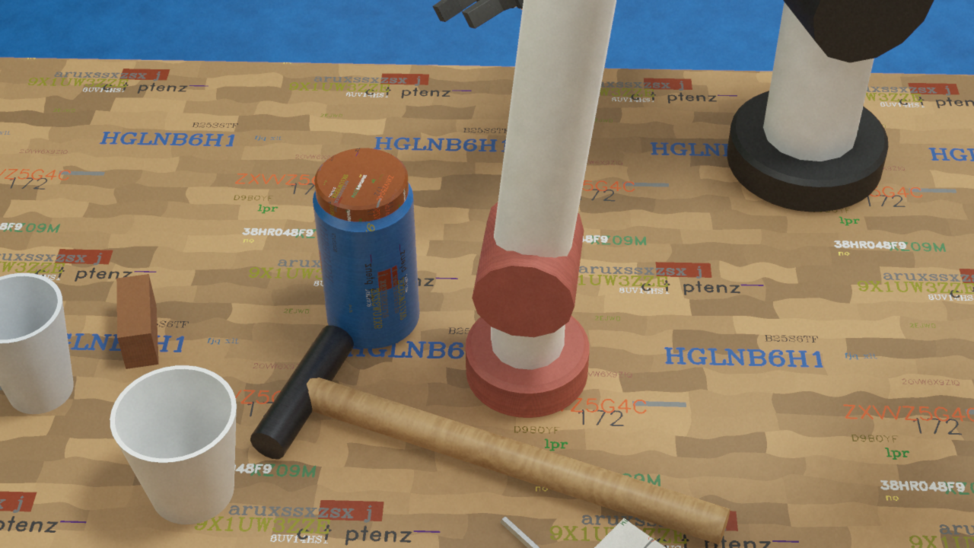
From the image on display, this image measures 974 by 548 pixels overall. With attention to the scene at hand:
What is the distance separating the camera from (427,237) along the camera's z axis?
3.862 ft

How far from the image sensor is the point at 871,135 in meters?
1.210

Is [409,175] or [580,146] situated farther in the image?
[409,175]

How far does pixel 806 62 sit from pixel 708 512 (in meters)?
0.380

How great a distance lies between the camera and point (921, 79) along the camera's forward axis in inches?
52.02

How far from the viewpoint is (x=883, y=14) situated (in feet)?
3.516

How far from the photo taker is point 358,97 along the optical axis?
4.289 feet

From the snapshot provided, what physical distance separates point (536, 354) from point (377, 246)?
0.443 feet

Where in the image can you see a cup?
(176,429)

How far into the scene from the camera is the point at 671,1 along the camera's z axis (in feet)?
9.404

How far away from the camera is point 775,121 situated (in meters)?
1.186

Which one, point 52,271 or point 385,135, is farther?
point 385,135

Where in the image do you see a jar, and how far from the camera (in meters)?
[367, 246], 1.008 meters

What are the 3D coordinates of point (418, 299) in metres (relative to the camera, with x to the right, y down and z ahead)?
(-0.052, 0.019, 1.091)

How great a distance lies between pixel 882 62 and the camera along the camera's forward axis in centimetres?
272.2

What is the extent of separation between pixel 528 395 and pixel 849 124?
0.367m

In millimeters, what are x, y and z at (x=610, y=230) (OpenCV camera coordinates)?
(101, -35, 1181)

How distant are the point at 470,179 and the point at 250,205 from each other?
0.186 m

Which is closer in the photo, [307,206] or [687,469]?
[687,469]
